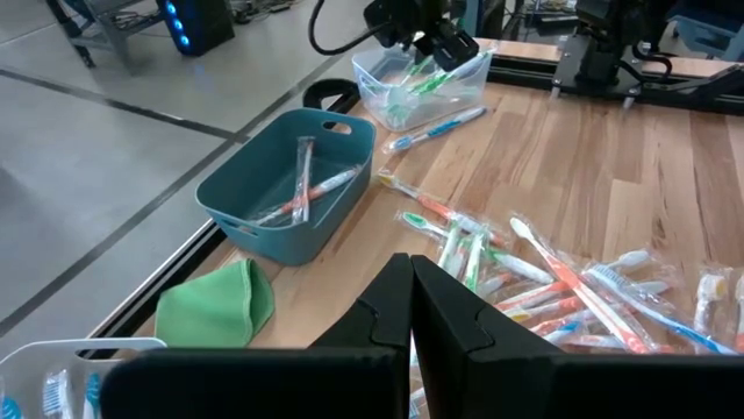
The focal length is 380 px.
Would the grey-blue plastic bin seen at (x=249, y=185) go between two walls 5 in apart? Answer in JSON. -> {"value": false}
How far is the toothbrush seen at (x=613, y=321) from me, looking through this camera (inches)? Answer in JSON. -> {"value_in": 12.7}
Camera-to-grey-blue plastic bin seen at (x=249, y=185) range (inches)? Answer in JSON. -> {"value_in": 18.6}
